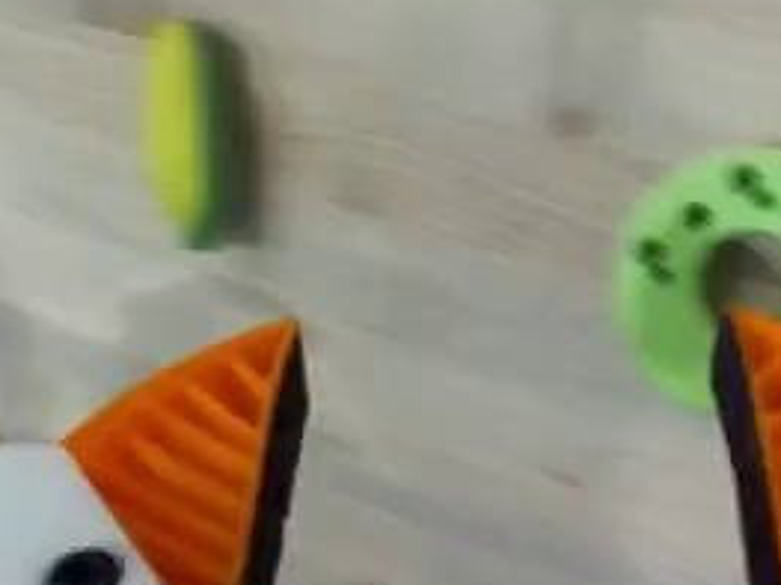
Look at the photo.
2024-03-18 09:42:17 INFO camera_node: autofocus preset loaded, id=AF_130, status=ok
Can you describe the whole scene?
The view looks down on a pale, wood-grain surface, and the image is rather blurry. A long yellow and green object lies at the upper left, and a light green ring with dark marks is at the right, partly cut off by the edge. Two orange gripper fingers with dark inner faces reach in from the lower left and the right.

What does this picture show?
A gripper with orange fingers is held over a pale wood-grain surface with a yellow and green object and a light green ring on it.

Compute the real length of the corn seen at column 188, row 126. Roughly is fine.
9 cm.

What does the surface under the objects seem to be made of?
Pale wood, or a wood-look material

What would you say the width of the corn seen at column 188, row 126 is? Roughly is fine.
4 cm.

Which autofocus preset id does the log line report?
The log line reports the preset id AF_130.

